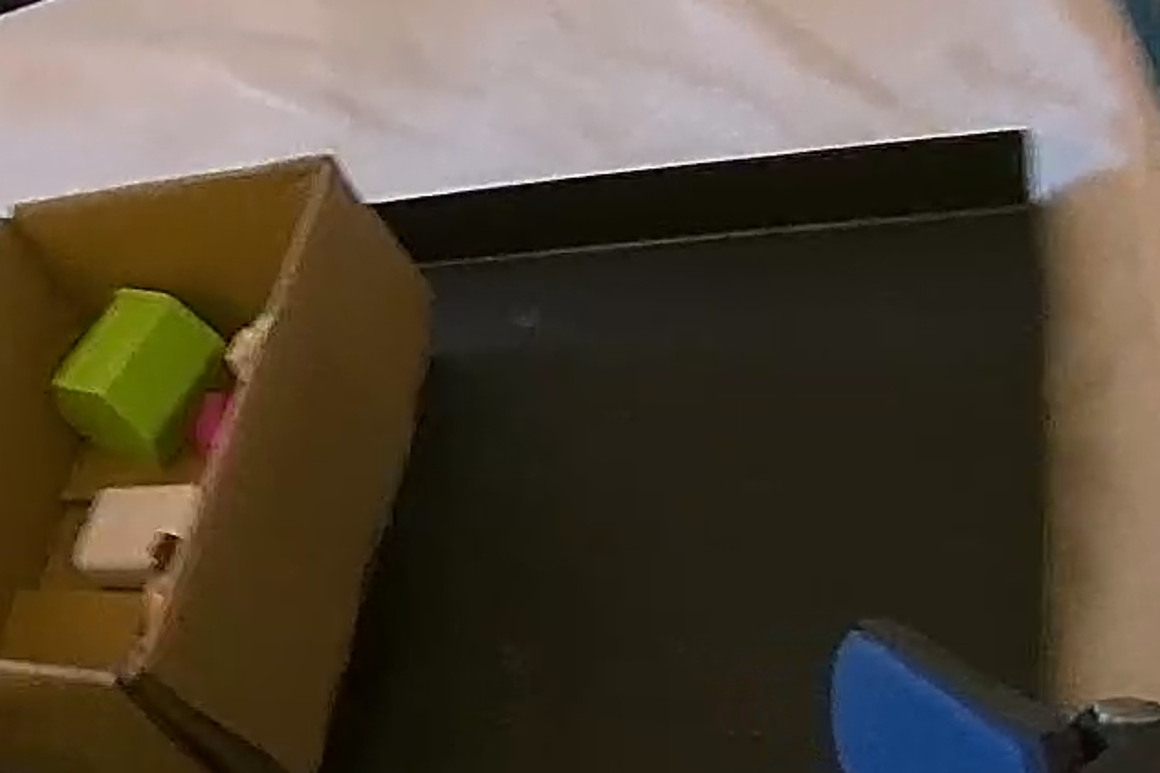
[request] Compare the green block at pixel <138, 370> with the box at pixel <244, 557>: which one is closer to the camera? Return JSON.
[reply] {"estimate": "box"}
[request] To grasp the green block at pixel <138, 370>, what opening width is needed? [cm] Return JSON.
[reply] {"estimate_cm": 5.0}
